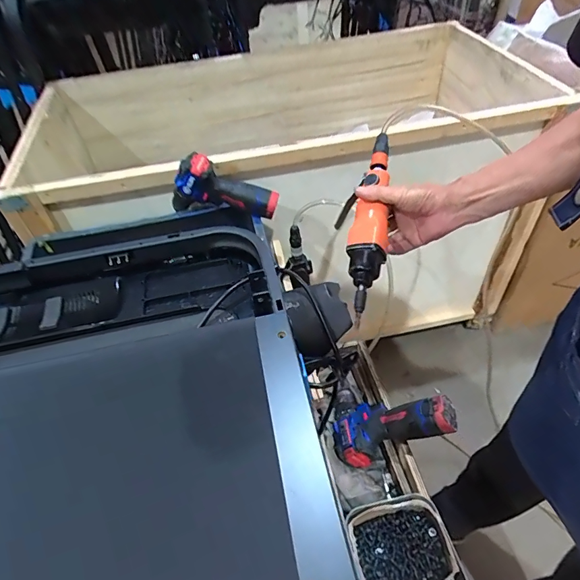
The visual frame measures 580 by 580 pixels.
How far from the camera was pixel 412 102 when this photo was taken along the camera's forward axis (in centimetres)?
145.2

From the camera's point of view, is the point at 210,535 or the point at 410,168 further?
the point at 410,168

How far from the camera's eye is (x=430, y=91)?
57.62 inches

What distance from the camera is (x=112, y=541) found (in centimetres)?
46.8

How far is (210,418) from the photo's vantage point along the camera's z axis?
501mm

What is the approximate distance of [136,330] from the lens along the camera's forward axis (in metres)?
0.521

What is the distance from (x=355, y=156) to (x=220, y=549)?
76.2cm

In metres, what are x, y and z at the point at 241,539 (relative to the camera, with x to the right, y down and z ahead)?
(-0.058, 0.298, 0.497)

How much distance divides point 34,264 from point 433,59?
1.420 meters

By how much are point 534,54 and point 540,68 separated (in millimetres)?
78

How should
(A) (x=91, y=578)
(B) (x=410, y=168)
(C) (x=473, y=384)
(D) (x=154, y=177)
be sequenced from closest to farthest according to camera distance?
(A) (x=91, y=578), (D) (x=154, y=177), (B) (x=410, y=168), (C) (x=473, y=384)

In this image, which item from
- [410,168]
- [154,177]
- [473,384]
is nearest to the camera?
[154,177]

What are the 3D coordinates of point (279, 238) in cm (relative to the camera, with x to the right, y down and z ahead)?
(-2.6, -12.9, 103.6)

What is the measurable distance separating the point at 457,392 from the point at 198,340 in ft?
3.769

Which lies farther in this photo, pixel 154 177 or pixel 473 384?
pixel 473 384

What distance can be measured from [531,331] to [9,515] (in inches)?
57.65

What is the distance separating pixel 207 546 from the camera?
49.0 centimetres

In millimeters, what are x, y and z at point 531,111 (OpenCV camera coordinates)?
(543, -400, 932)

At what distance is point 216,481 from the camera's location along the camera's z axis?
1.657 ft

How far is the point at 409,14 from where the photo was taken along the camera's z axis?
4.632ft

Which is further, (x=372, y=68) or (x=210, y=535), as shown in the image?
(x=372, y=68)

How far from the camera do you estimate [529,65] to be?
1.111 meters

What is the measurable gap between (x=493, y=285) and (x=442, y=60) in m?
0.792
